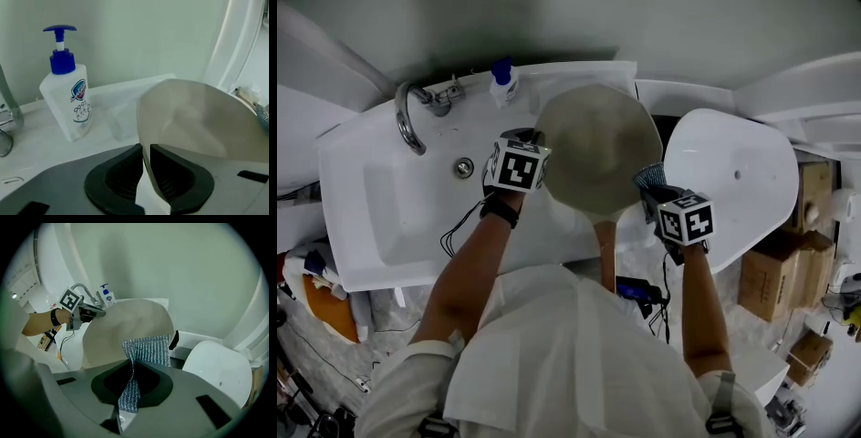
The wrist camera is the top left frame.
Looking at the soap bottle near column 67, row 92 and the surface at column 119, row 160, the one further back is the soap bottle near column 67, row 92.
Relative to the camera, the surface at column 197, row 9 sits at a depth of 12.0 in.
Seen from the camera, the surface at column 113, row 94 lies at a depth of 9.3 in.
